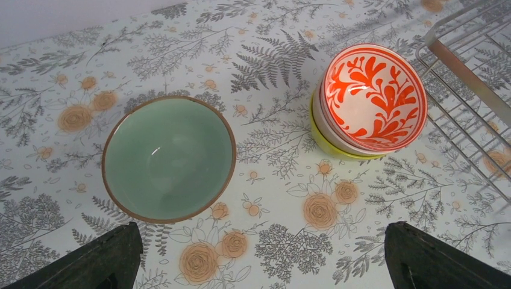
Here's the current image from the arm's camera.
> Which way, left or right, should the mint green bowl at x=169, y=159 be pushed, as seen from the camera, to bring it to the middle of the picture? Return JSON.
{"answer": "right"}
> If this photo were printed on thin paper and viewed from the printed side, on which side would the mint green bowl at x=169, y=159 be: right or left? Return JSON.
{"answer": "left"}
